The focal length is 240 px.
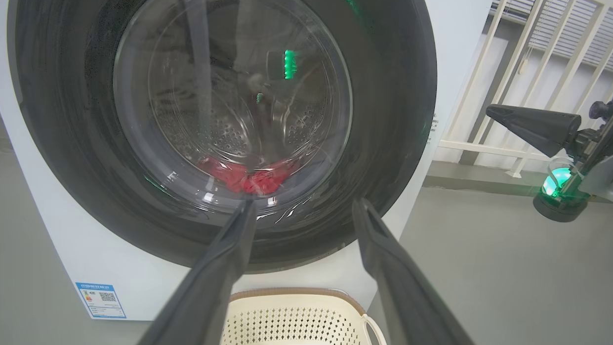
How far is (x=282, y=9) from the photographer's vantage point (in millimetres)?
281

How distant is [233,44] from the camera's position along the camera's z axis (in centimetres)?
31.9

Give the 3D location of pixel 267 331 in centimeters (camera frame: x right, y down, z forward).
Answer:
(-8.2, 33.6, 48.7)

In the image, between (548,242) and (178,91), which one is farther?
(548,242)

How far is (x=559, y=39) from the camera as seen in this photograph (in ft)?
4.014

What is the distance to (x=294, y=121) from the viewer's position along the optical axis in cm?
38.5

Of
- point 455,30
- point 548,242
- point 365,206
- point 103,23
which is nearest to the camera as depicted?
point 365,206

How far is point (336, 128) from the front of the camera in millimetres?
361

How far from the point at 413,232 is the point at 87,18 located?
3.440 feet

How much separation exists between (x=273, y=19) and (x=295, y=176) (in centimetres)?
22.8

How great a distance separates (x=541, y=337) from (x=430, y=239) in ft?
1.343

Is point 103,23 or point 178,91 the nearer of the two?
point 103,23

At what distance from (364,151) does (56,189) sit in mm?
442

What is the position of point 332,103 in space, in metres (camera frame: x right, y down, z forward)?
(0.036, -0.098, 0.349)

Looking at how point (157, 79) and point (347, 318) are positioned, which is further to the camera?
point (347, 318)

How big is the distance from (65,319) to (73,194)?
391mm

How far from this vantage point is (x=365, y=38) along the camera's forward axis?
27.3 centimetres

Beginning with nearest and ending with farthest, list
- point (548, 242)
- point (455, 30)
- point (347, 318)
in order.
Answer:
point (455, 30) → point (347, 318) → point (548, 242)

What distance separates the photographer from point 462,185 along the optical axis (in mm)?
1397

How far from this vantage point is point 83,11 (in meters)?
0.235

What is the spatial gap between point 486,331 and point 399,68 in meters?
0.719

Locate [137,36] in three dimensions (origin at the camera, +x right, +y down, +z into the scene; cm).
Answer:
(-19.8, -15.9, 28.0)

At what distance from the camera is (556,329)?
62.0 cm
